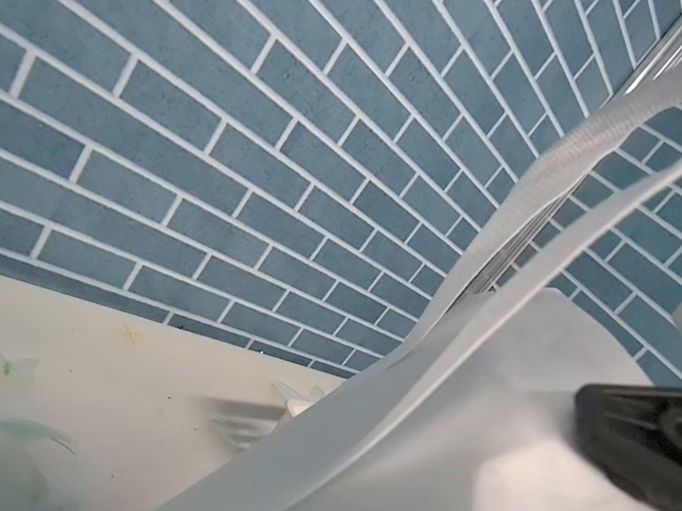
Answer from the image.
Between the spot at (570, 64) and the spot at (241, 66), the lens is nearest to the spot at (241, 66).
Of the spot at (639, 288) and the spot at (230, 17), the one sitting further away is the spot at (639, 288).
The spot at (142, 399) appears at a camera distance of 471mm.
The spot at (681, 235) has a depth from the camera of 749mm.
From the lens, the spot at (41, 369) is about 424mm away.
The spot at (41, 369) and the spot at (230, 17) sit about 317mm from each other.
